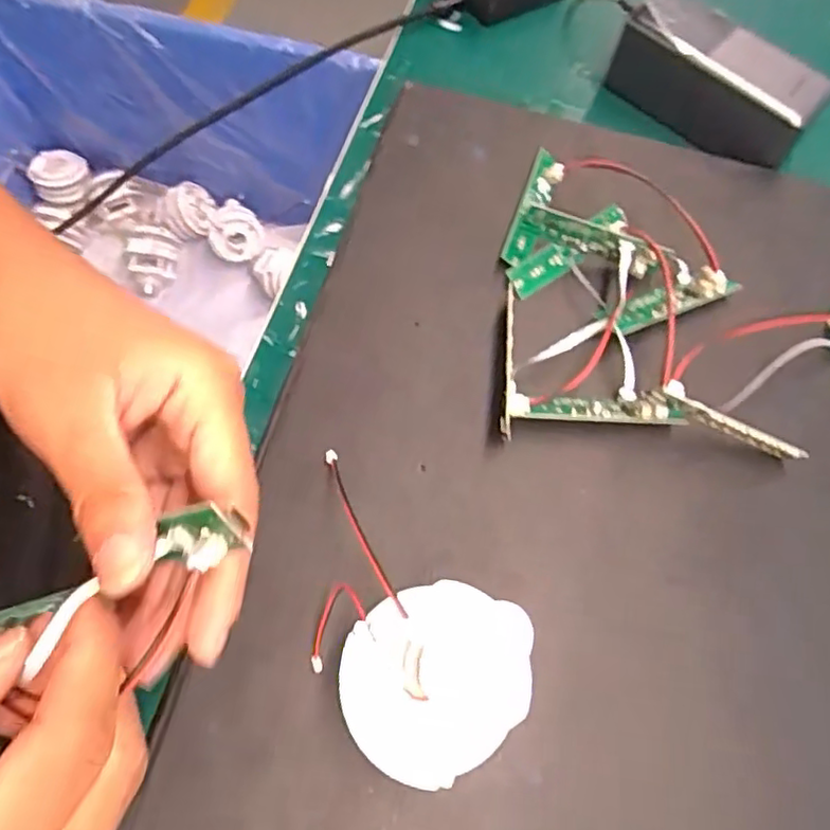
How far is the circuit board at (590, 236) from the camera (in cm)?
35.6
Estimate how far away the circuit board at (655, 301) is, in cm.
35.3
